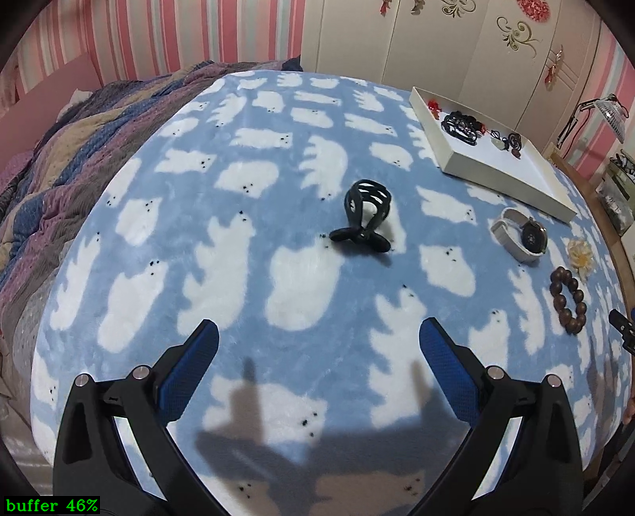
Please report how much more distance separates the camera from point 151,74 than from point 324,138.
Approx. 104.4 cm
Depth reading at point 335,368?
Approx. 14.4 cm
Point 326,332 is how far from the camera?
Approx. 15.5 cm
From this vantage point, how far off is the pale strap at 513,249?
Approx. 20.6 cm
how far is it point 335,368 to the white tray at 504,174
Approx. 31.0 cm
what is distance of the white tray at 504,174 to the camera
Approx. 24.0 cm
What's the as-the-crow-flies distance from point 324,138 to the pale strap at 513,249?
Approx. 25.4 cm
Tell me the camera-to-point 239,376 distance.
Approx. 13.4 cm
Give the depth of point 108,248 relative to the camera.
Approx. 16.3 cm
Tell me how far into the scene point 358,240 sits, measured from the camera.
Approx. 18.5 cm
